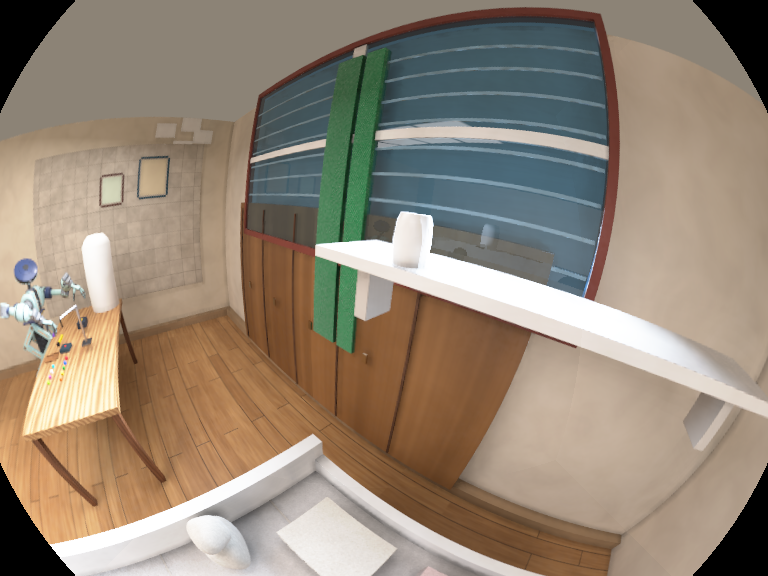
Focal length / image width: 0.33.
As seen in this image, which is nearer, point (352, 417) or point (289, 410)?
point (352, 417)

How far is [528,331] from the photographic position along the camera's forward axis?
83.8 cm

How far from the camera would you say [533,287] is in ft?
1.96

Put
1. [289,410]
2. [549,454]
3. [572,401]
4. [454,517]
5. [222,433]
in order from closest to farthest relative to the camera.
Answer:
[572,401] → [549,454] → [454,517] → [222,433] → [289,410]

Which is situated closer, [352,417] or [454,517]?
[454,517]

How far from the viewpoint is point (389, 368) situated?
1333 millimetres

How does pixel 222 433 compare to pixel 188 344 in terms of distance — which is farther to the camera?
pixel 188 344

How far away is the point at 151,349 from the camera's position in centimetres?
204.7

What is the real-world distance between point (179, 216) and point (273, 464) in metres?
3.02

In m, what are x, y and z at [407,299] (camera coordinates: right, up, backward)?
(0.109, -0.053, -1.178)

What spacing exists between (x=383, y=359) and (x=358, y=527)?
869mm

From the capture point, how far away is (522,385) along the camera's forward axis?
1006 millimetres

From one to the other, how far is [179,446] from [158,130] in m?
3.22

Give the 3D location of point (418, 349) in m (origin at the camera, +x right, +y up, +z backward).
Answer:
(0.166, -0.296, -1.191)

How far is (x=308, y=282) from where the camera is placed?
1640mm

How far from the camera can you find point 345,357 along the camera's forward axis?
60.98 inches

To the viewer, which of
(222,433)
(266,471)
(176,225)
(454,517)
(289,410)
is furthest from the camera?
(176,225)

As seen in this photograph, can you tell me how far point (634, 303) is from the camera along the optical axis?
64.8 cm

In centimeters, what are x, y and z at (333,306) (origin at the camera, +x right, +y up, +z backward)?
(-29.7, -10.9, -147.4)

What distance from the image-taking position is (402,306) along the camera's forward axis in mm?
1203

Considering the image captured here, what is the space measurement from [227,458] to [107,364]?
40.87 inches

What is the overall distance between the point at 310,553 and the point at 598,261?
1.38 meters

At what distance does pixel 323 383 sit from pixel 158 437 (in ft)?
4.90
